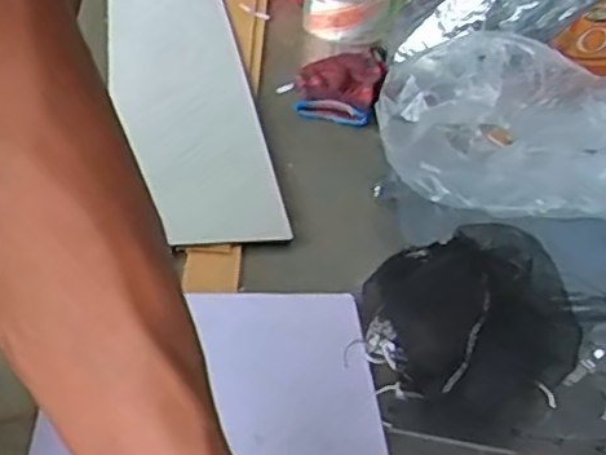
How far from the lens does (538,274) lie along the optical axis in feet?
1.743

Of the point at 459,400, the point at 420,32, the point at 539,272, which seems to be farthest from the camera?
the point at 420,32

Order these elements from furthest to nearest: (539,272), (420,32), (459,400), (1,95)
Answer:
(420,32)
(539,272)
(459,400)
(1,95)

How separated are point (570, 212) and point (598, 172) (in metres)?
0.078

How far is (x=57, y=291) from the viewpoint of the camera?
237 millimetres

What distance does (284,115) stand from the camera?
0.788 metres

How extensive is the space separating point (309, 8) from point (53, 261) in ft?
2.449

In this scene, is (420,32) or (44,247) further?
(420,32)

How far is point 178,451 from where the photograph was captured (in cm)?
24.5

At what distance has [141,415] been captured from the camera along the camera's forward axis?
0.245 meters

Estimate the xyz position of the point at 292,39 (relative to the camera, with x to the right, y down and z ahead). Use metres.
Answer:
(-0.012, -0.224, 0.911)

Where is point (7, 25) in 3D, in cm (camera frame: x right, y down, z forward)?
(-8.9, -6.1, 23.0)

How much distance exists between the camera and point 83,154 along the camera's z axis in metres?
0.241

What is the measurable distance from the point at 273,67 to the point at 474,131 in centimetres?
26.1

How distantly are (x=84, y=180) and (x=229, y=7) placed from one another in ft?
2.466

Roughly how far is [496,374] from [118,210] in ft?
0.978

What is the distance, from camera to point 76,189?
9.32 inches

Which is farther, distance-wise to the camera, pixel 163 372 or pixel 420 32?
pixel 420 32

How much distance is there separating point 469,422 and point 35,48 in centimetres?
33.7

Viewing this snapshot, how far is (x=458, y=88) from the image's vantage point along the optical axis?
0.610 metres

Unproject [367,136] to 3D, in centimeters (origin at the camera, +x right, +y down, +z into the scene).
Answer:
(6.3, -8.9, 74.5)

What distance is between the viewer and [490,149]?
68.4 cm

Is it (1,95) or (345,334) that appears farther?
(345,334)
